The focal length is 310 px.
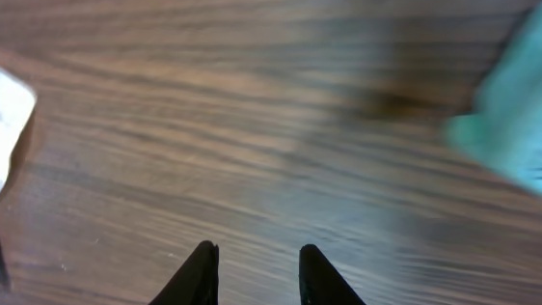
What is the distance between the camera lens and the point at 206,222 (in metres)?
0.17

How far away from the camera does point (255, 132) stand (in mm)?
142

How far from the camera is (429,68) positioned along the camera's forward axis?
4.33 inches

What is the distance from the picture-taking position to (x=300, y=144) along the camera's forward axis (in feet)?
0.45

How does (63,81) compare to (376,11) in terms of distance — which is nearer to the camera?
(376,11)

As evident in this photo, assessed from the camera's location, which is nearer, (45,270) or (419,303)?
(419,303)

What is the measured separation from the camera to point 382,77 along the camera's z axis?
11.6cm

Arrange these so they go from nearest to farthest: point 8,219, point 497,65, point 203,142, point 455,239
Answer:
point 497,65
point 455,239
point 203,142
point 8,219

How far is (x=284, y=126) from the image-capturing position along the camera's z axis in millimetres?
136

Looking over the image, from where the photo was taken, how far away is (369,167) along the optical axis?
13.1 cm

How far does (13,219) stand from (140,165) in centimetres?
14.8

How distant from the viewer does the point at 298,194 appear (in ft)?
0.48

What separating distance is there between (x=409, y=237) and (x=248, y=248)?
0.264 ft

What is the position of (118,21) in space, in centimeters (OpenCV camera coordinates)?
(-7.2, -6.2, 14.4)

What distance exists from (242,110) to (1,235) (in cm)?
25.2

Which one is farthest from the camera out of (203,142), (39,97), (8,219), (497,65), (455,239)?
(8,219)

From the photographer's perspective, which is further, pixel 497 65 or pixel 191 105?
pixel 191 105

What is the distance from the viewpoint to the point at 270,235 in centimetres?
16.1

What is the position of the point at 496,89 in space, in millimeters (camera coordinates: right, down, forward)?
(76, -21, 105)

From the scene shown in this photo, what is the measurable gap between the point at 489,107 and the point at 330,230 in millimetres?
81

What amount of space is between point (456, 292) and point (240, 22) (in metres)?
0.15

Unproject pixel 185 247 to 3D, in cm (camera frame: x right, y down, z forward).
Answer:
(-5.0, 5.6, 18.5)

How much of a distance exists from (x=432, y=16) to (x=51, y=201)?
0.806ft
